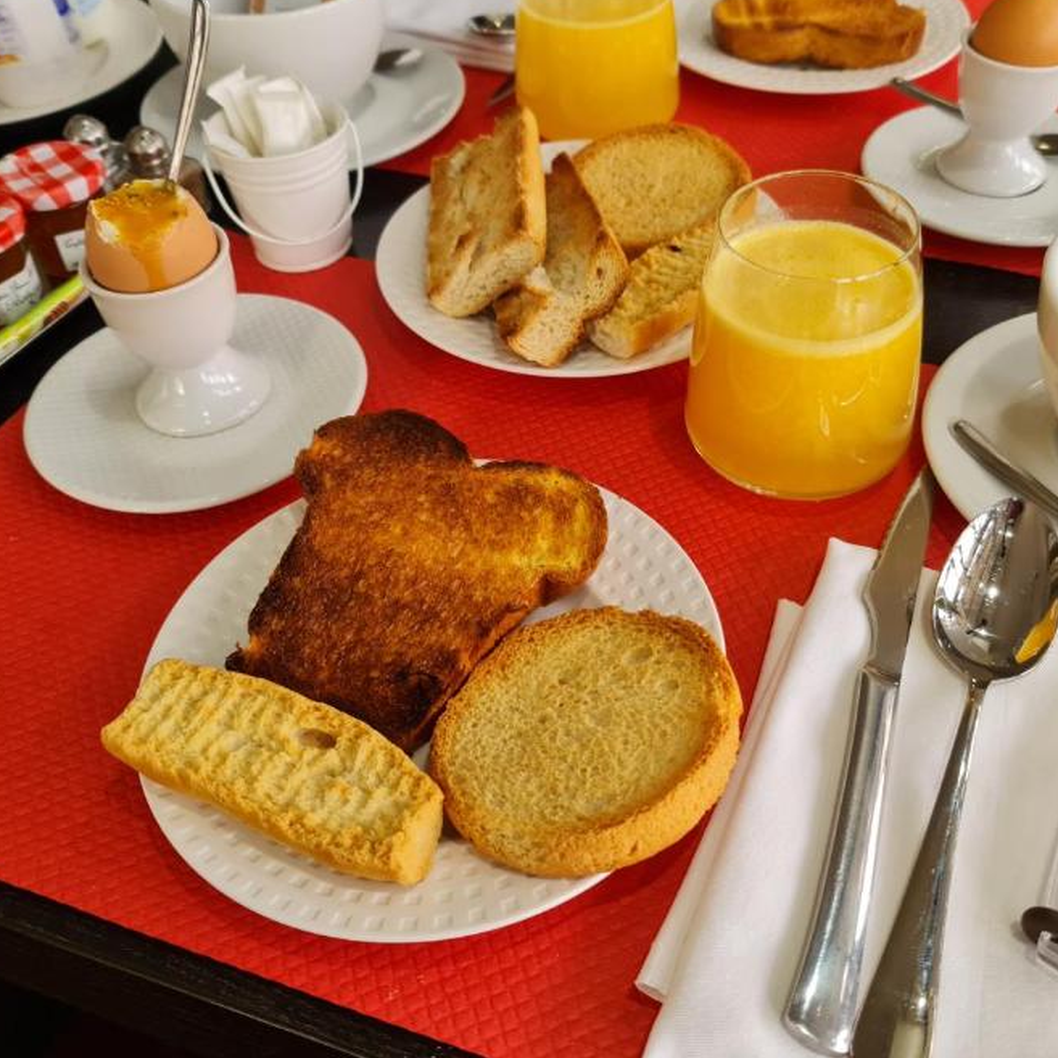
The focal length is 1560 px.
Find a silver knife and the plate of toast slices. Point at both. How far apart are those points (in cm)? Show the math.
Silver knife: pixel (857, 796), depth ≈ 45.8 cm
Plate of toast slices: pixel (419, 659), depth ≈ 49.8 cm
Gap across the image ≈ 13.8 cm
Depth gap = 49.8 - 45.8 = 4.0 cm
Total distance = √(gap across the image² + depth gap²) = √(13.8² + 4.0²) = 14.4 cm
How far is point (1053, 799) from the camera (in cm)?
45.6
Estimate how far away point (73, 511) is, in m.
0.580
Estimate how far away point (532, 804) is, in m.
0.454
